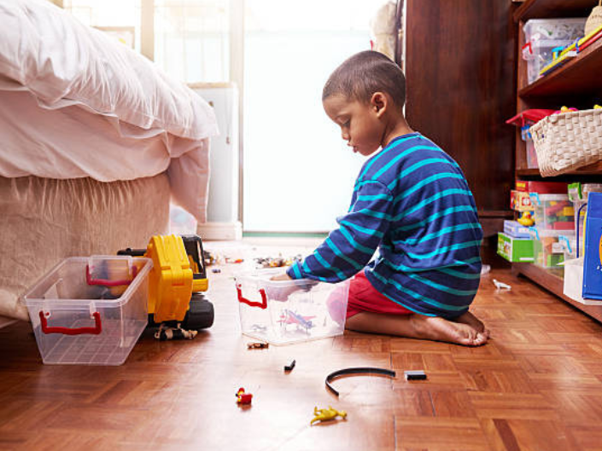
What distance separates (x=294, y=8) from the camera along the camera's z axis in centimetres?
426

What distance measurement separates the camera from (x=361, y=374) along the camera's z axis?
3.31 feet

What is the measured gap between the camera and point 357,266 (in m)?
1.24

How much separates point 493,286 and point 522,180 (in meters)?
0.57

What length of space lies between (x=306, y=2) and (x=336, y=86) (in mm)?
3204

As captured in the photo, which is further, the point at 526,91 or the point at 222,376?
the point at 526,91

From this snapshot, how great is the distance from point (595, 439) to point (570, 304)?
96 centimetres

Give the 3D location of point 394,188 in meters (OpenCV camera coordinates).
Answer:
(0.22, -0.08, 1.26)

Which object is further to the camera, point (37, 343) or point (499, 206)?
point (499, 206)

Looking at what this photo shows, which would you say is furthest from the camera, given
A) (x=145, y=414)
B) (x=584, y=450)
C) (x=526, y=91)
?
(x=526, y=91)

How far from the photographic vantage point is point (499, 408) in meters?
0.83

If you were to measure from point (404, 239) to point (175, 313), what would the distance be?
56cm

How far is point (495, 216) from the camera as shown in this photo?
2383 millimetres

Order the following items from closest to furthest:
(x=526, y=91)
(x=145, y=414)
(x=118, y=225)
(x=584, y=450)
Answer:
(x=584, y=450) < (x=145, y=414) < (x=118, y=225) < (x=526, y=91)

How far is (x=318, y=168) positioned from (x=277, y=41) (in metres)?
1.02

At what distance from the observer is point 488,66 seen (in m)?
2.43

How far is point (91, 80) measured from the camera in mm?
1159

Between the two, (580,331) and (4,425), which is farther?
(580,331)

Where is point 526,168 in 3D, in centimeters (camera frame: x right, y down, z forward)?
(93, -24, 224)

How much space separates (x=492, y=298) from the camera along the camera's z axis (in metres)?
1.75

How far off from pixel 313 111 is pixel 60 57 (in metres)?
3.29

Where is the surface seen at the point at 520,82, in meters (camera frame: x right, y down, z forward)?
(0.92, -0.60, 2.28)

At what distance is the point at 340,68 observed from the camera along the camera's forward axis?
4.52ft
